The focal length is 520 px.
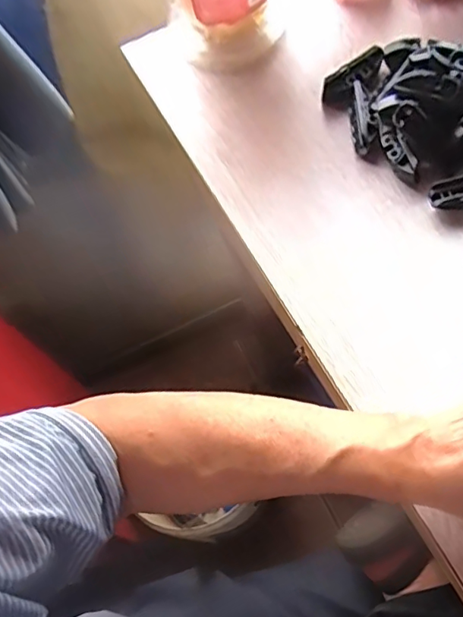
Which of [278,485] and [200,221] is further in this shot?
[200,221]

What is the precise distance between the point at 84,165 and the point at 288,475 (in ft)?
3.23

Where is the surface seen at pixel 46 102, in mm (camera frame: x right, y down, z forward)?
(-220, -237, 835)

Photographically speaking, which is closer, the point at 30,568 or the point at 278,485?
the point at 30,568

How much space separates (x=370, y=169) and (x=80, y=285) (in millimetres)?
1032

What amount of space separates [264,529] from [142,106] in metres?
0.84

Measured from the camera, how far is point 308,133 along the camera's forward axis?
55.6cm

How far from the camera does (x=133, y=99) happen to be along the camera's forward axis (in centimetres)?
106.0

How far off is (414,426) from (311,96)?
1.221ft

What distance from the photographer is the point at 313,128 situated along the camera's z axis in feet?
1.83

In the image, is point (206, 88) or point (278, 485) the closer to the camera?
point (278, 485)

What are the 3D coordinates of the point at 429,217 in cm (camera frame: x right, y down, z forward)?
(17.7, -7.6, 47.4)

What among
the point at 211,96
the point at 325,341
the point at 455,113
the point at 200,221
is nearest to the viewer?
the point at 325,341

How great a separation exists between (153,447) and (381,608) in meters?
0.31

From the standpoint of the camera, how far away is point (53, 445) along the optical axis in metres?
0.32

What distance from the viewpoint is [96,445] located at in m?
0.33

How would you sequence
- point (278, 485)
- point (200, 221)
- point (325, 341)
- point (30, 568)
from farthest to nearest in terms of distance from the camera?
point (200, 221)
point (325, 341)
point (278, 485)
point (30, 568)

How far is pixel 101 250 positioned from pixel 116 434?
1.07m

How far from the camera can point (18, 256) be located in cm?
132.1

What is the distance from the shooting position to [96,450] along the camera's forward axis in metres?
0.33

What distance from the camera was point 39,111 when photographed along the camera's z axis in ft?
2.79

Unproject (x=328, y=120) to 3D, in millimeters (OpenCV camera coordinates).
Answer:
(99, -168, 560)

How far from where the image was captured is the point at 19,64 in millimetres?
782
